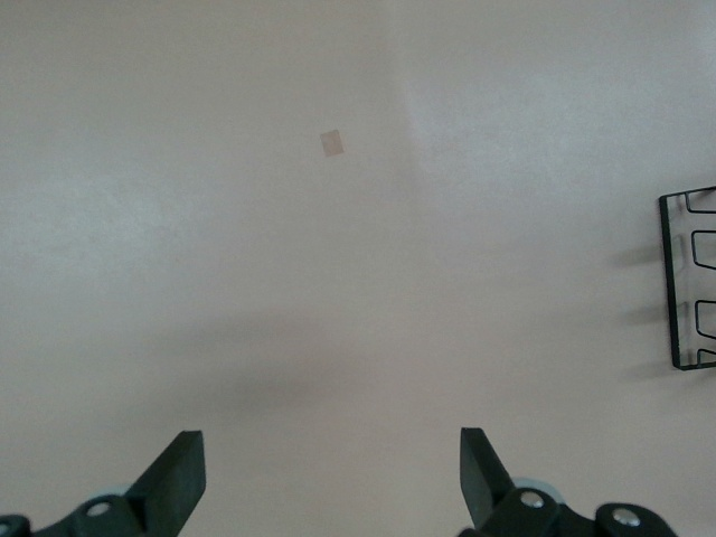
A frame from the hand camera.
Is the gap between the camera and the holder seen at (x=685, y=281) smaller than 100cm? Yes.
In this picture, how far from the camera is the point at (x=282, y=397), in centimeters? 58.2cm.
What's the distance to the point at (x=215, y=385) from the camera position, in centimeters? 58.3cm.
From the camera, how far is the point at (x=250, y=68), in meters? 0.537m.
